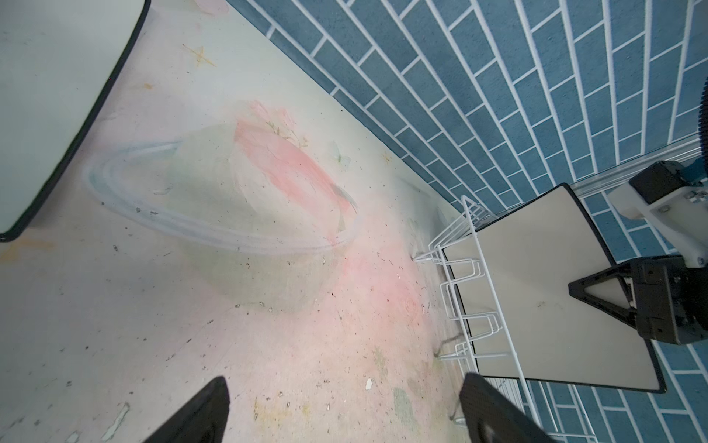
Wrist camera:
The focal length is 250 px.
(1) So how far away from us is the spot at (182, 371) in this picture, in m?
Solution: 0.166 m
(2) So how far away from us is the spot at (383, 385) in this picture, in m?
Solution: 0.291 m
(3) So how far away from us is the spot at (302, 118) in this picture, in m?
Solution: 0.344 m
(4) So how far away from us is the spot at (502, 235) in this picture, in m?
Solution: 0.372 m
